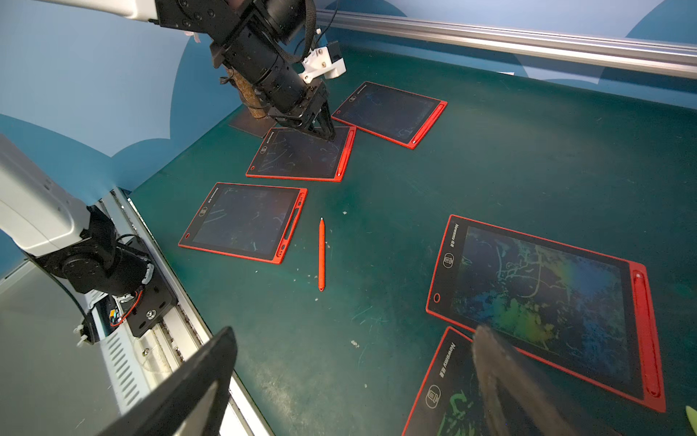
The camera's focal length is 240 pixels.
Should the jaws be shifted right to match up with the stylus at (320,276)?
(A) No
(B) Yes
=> (A) No
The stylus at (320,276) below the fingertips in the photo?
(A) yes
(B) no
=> (B) no
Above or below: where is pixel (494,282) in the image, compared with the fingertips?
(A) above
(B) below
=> (A) above
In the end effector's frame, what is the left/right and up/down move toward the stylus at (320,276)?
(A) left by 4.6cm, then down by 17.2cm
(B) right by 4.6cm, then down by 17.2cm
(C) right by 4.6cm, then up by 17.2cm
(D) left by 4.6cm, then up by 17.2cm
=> (A) left by 4.6cm, then down by 17.2cm
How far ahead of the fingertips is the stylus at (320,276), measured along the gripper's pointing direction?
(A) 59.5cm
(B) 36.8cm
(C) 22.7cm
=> (C) 22.7cm
